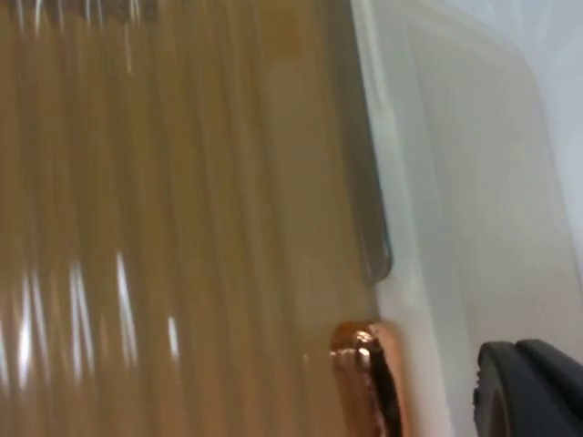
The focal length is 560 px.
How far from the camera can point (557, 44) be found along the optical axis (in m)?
0.24

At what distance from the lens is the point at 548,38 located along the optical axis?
239 mm

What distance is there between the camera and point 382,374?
0.13m

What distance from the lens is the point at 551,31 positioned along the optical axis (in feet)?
0.78

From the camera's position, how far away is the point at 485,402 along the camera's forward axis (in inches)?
4.44

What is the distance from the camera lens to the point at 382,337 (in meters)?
0.13

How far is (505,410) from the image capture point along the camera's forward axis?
9.5 cm

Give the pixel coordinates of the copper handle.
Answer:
(370, 379)

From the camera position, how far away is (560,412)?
8.7 cm
